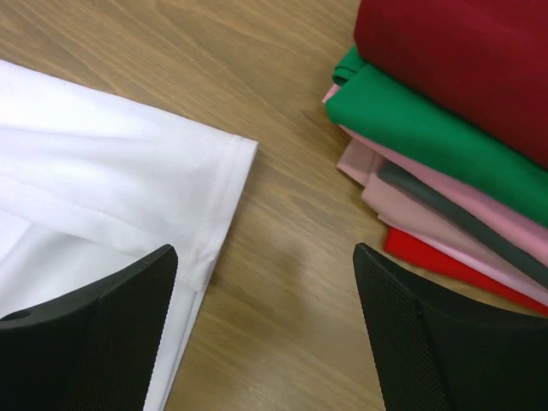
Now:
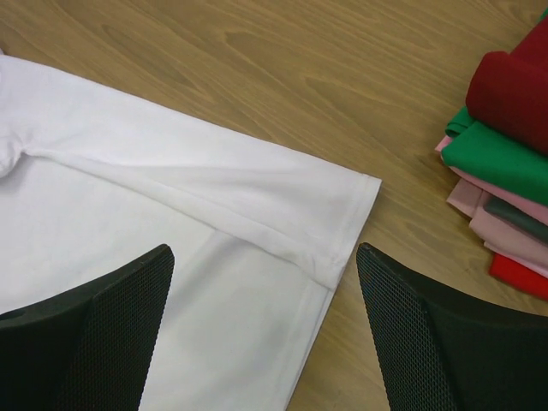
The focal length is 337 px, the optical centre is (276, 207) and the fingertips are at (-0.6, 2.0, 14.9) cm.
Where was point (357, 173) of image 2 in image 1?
[226, 134]
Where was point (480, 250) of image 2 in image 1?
[375, 224]
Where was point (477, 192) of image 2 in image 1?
[370, 155]
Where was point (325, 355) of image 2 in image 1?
[198, 371]
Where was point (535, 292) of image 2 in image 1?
[430, 267]
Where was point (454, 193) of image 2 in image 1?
[345, 157]
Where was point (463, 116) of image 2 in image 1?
[352, 57]
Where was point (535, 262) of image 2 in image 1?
[431, 236]
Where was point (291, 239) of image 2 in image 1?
[140, 229]
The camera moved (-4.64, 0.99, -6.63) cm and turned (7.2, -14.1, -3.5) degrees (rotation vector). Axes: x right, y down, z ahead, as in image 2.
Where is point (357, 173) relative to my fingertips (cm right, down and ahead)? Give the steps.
Match in image 1: (226, 134)
Lens distortion: small
With the camera's turn undone = (226, 134) rotated by (-7.2, 14.1, 3.5) degrees = (313, 177)
Parallax in x = 313 - 357 = -44 px
Pixels from centre = 313 - 276 = 37 px
Depth = (focal length × move right - pixels from centre × move ahead) / parallax = (337 × (-4.64) - 37 × (-6.63)) / (-44) = (-1563.68 - (-245.31)) / (-44) = -1318.37 / (-44) = 30.0 cm
Right of the camera = (x - centre x) × depth / focal length = (357 - 276) × 30.0 / 337 = 7.2 cm
Down from the camera = (y - centre y) × depth / focal length = (173 - 207) × 30.0 / 337 = -3.0 cm
Offset = (right, down, depth) - fingertips = (7.2, -3.0, 30.0) - (-0.6, 2.0, 14.9) = (7.8, -5.0, 15.1) cm
Would closing now pinch that exact spot? no
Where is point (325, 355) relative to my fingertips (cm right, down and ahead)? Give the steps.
Match in image 1: (198, 371)
Lens distortion: small
With the camera's turn undone = (198, 371) rotated by (-7.2, 14.1, 3.5) degrees = (268, 418)
Parallax in y = 418 - 355 = 63 px
Pixels from centre = 418 - 207 = 211 px
Depth = (focal length × move down - pixels from centre × move ahead) / parallax = (337 × 0.99 - 211 × (-6.63)) / 63 = (333.63 - (-1398.93)) / 63 = 1732.56 / 63 = 27.5 cm
Right of the camera ≈ 4.1 cm
Down from the camera ≈ 12.2 cm
Offset = (right, down, depth) - fingertips = (4.1, 12.2, 27.5) - (-0.6, 2.0, 14.9) = (4.7, 10.2, 12.6) cm
Would closing now pinch that exact spot? no
